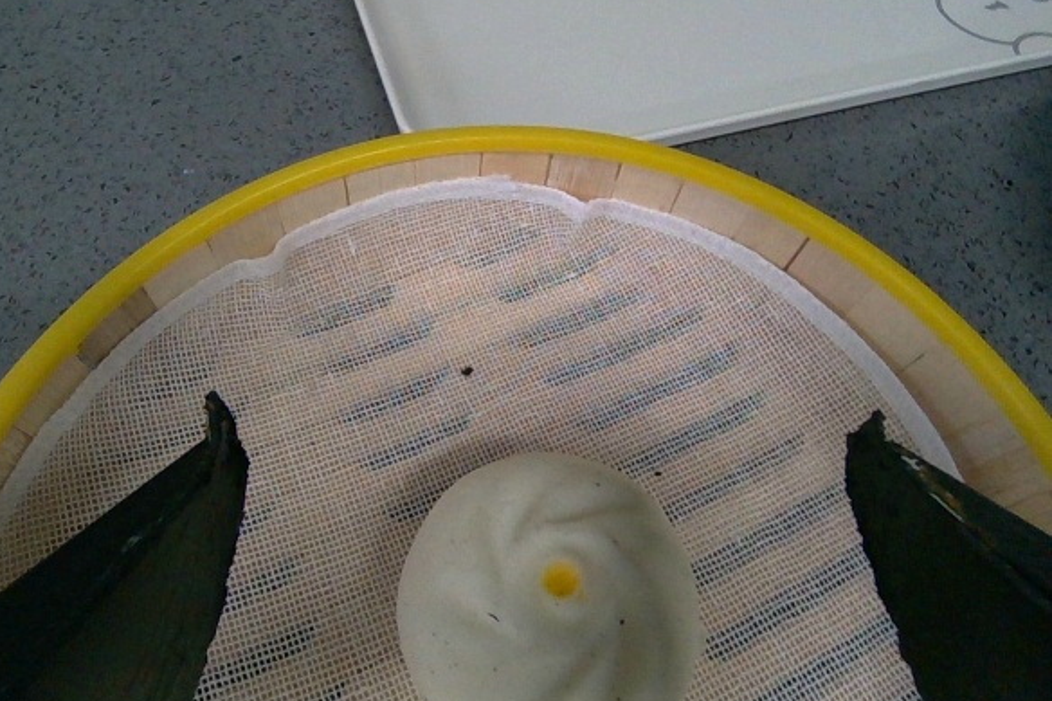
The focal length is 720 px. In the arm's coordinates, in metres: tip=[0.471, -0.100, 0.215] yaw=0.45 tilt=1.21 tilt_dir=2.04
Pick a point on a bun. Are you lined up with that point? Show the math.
Bun: pixel (550, 613)
Spot straight below the gripper: (526, 541)
Gap right in the picture ≈ 0.003 m
Gap up in the picture ≈ -0.012 m
Picture right, in the arm's axes = (cos(yaw), sin(yaw)) = (cos(0.45), sin(0.45)) = (0.900, 0.435)
Picture up, in the arm's axes = (-sin(yaw), cos(yaw)) = (-0.435, 0.900)
Move = gap right × picture right + gap up × picture up = 0.003 × (0.900, 0.435) + (-0.012) × (-0.435, 0.900) = (0.008, -0.009) m
New position = tip + move = (0.471, -0.100) + (0.008, -0.009) = (0.479, -0.109) m
Length of the move = √(0.008² + (-0.009)²) = 0.012 m
Lined up (within 0.02 m)? 0.012 < 0.02, so yes
